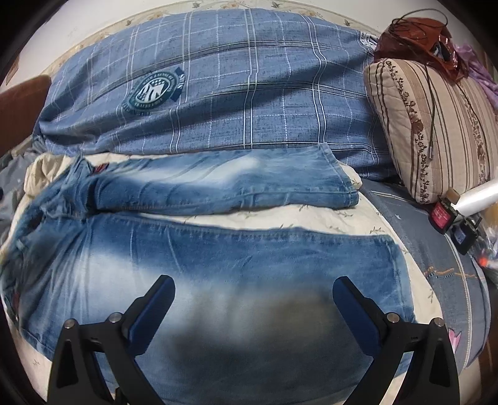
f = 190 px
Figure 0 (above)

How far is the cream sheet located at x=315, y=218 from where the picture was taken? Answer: 22.8 centimeters
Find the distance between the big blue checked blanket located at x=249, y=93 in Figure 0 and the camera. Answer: 33.8 centimeters
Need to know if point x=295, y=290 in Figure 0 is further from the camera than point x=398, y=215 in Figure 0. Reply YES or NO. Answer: NO
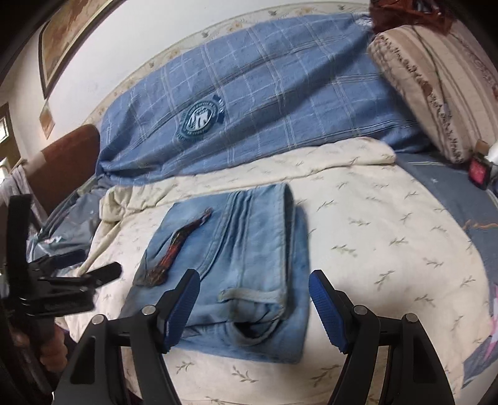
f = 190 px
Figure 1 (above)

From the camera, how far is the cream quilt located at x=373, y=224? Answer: 19.9 centimeters
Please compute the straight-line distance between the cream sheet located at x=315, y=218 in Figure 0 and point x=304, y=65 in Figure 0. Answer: 35.5 centimeters
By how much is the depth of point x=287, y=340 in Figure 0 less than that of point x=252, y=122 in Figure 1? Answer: 30.4 centimeters
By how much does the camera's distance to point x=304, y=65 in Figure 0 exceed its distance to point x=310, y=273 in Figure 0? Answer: 14.5 centimeters
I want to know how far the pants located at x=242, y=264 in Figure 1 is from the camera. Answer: 18.2 centimeters
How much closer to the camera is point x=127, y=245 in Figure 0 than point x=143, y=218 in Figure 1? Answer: 28.3 centimeters
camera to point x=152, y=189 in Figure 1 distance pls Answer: 54.8 centimeters
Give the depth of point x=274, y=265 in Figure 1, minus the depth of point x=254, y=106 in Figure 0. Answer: -18.8 centimeters
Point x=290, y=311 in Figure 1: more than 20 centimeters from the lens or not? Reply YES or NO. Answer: NO
